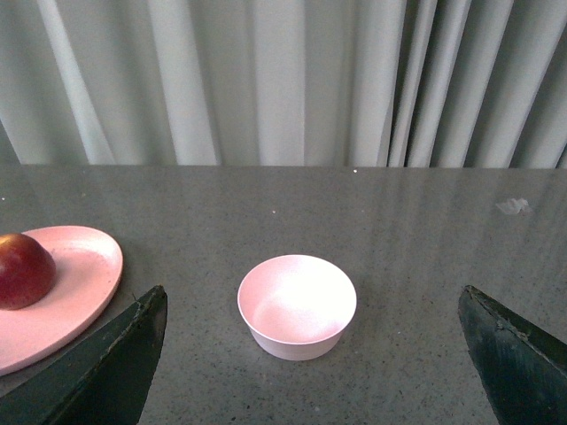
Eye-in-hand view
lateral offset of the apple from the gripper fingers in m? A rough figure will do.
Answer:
0.29 metres left
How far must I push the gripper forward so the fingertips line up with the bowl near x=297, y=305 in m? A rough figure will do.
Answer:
0.23 metres
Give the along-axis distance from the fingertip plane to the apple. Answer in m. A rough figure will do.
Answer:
0.22 metres
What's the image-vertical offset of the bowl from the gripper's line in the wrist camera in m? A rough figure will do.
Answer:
0.22 metres down
